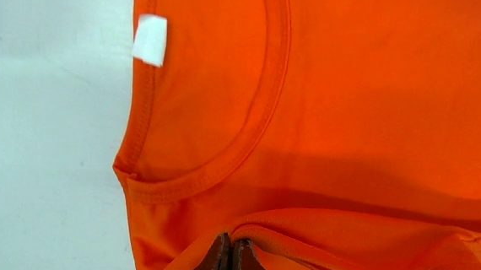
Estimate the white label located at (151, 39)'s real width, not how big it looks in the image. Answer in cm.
1.7 centimeters.
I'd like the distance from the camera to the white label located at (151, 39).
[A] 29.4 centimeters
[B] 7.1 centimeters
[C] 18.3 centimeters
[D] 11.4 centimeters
[C]
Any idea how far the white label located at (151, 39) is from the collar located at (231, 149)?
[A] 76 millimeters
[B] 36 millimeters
[A]
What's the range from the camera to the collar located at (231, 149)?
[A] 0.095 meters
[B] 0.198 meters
[B]
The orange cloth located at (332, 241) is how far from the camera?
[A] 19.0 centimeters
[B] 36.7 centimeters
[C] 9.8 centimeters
[A]
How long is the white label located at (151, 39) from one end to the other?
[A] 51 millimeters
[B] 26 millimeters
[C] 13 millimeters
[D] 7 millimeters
[B]
